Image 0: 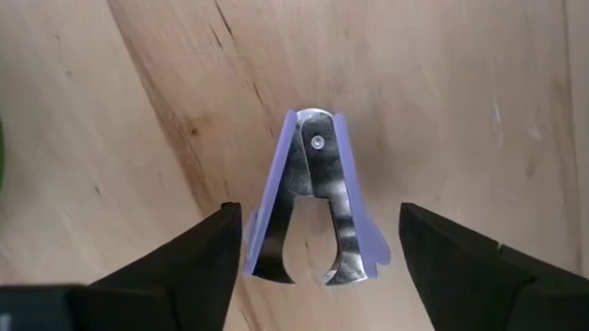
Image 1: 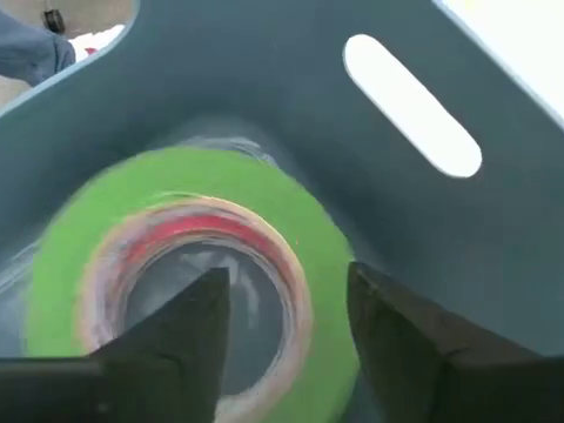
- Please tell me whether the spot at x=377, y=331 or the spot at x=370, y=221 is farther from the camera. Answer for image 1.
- The spot at x=370, y=221
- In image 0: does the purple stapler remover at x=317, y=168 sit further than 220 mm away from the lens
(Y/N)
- N
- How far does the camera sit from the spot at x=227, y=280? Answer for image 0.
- 90 mm
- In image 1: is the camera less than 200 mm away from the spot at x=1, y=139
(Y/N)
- Y
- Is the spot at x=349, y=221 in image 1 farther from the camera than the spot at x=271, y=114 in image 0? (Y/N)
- Y
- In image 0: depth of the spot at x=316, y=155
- 103 mm
